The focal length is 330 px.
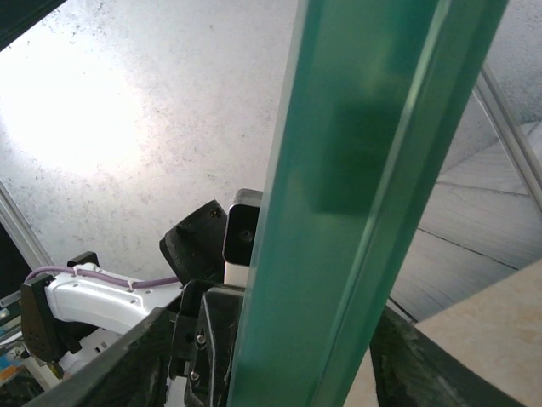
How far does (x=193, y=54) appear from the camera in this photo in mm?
676

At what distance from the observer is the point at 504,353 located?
19.22 inches

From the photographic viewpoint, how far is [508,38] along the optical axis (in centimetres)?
69.6

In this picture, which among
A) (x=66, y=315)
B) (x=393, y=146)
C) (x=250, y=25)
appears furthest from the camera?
(x=250, y=25)

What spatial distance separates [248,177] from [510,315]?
537 millimetres

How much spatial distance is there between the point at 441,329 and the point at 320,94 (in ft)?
2.22

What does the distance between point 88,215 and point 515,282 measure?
897mm

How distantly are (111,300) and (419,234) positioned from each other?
0.61m

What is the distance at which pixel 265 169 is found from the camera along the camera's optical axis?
70.0 cm

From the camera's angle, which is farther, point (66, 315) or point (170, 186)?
point (170, 186)

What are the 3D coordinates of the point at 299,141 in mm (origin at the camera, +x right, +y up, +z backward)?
(5, 12, -64)

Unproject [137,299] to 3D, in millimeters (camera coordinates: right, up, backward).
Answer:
(-147, -105, -364)

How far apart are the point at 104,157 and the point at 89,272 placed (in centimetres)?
40.5

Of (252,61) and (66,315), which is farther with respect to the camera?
(252,61)

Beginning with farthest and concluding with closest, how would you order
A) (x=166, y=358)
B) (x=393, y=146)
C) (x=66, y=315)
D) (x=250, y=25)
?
(x=250, y=25), (x=66, y=315), (x=166, y=358), (x=393, y=146)

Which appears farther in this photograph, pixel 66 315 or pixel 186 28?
pixel 186 28

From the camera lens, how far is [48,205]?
766 millimetres

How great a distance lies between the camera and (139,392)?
7.9 centimetres

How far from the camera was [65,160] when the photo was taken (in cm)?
73.9

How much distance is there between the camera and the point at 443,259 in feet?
2.35

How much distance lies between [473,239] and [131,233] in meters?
0.76

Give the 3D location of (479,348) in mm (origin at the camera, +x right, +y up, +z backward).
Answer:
(331, -231, -521)

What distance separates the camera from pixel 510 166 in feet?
2.27
